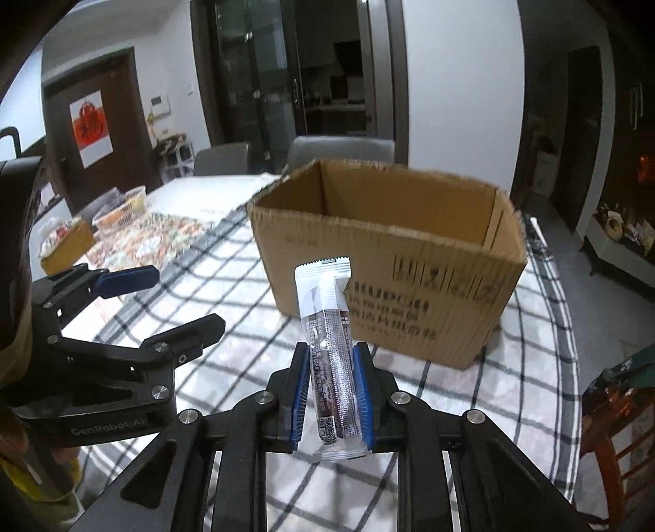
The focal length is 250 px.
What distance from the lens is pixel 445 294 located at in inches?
6.90

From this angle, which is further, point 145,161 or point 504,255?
point 145,161

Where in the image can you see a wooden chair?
[614,429]

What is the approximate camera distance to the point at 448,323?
0.632 feet

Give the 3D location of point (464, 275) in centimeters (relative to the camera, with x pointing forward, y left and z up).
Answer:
(15.6, -9.1, 0.5)

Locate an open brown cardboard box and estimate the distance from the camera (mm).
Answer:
[389,262], 180 mm

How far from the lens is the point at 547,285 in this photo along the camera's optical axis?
30.2 cm

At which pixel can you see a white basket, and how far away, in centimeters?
(122,208), 63.9 centimeters

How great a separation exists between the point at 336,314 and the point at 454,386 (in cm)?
18.3

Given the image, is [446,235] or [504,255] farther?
[446,235]

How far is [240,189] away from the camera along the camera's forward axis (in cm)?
69.5

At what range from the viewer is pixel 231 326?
30.8 centimetres

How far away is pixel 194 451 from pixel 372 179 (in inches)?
12.04

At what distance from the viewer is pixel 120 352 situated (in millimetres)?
78

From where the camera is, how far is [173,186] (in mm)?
909

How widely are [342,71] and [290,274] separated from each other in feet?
12.69

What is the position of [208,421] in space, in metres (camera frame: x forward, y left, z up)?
(0.068, 0.041, -0.047)

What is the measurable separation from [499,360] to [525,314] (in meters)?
0.10

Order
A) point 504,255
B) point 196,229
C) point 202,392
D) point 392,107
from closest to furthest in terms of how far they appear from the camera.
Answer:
point 504,255 → point 202,392 → point 196,229 → point 392,107

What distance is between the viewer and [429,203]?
0.901 ft
